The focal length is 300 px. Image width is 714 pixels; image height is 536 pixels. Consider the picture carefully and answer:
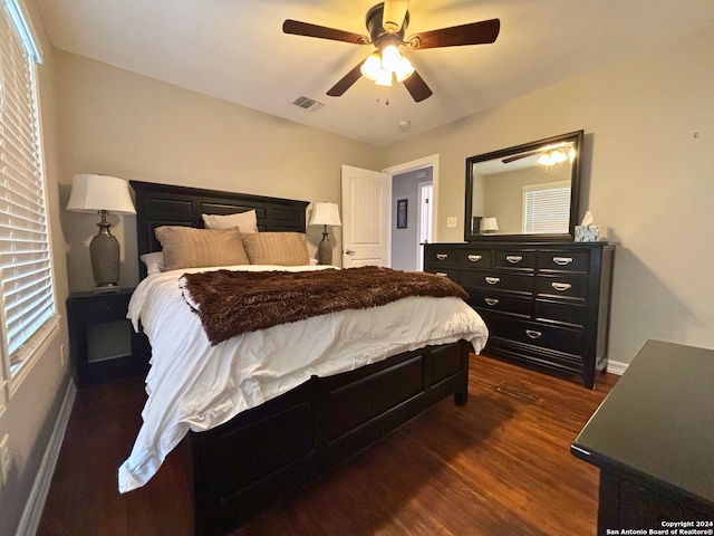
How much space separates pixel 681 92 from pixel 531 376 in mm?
2339

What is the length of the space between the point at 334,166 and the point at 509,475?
355 centimetres

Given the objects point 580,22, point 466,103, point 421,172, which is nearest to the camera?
point 580,22

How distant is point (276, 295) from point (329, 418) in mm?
578

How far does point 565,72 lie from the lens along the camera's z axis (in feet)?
8.27

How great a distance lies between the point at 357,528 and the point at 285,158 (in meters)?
3.36

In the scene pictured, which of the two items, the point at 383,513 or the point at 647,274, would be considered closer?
the point at 383,513

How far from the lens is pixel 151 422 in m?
0.92

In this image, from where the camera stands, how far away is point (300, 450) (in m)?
1.21

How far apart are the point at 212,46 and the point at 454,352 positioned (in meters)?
2.77

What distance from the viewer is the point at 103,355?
8.24ft

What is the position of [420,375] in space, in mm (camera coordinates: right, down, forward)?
(353, 604, 1682)

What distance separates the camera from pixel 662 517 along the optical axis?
44 cm

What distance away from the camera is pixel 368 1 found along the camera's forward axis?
1811 millimetres

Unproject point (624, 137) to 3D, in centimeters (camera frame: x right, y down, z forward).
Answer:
(213, -103, 239)

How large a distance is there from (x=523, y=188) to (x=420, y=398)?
234cm

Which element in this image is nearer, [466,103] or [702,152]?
[702,152]

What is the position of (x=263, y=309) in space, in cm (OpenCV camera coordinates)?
(-35, 16, 112)

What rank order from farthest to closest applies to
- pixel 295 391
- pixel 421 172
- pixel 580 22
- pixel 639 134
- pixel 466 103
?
pixel 421 172 > pixel 466 103 > pixel 639 134 > pixel 580 22 > pixel 295 391

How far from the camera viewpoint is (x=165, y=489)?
4.32 ft

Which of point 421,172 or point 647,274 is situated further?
point 421,172

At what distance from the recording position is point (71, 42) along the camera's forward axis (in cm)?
221

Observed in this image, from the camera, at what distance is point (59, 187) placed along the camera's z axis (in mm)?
2256
